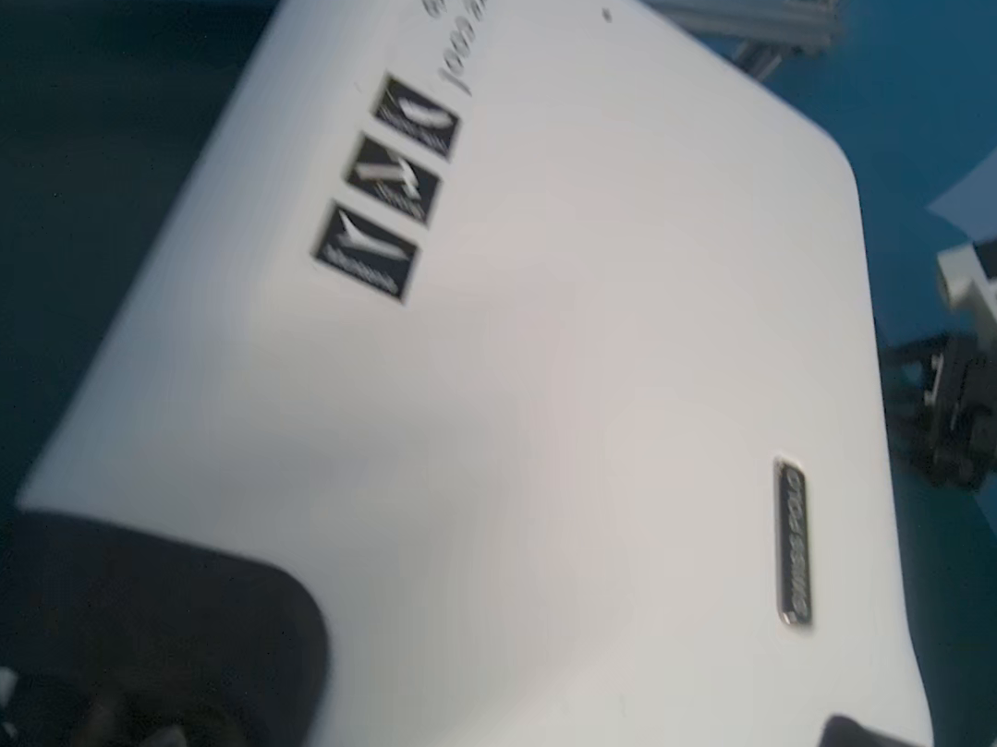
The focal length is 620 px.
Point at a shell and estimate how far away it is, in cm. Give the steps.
Location: (542, 355)
Edge pixels: (132, 290), (930, 719)
Apparent size = sqrt((930 - 132)**2 + (719 - 290)**2) = 906 px
True size ~ 30.1 cm
Depth = focal length * true size / apparent size = 620 * 30.1 / 906 = 20.6 cm
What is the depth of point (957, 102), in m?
0.62
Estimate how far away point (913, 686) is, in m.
0.23
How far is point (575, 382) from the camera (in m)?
0.20
